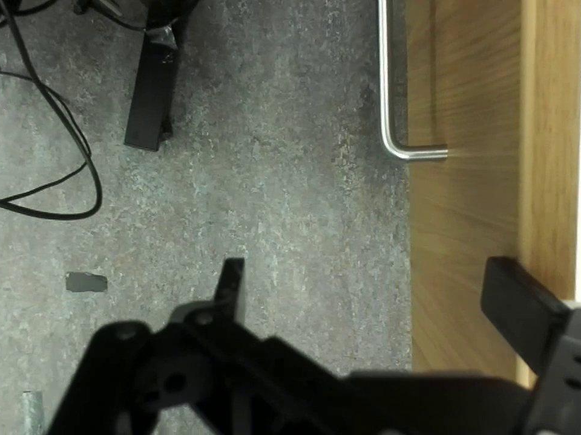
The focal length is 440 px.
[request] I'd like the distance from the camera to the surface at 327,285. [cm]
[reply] Close to 99.0 centimeters.
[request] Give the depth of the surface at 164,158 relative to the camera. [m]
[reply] About 0.956 meters.
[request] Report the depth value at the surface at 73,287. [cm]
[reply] The camera is 98.5 centimeters from the surface at 73,287.
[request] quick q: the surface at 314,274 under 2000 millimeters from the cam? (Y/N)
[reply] Y
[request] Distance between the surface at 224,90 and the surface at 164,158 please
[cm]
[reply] That's roughly 19.5 centimeters.
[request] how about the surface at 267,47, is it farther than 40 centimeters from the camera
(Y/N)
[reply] Y
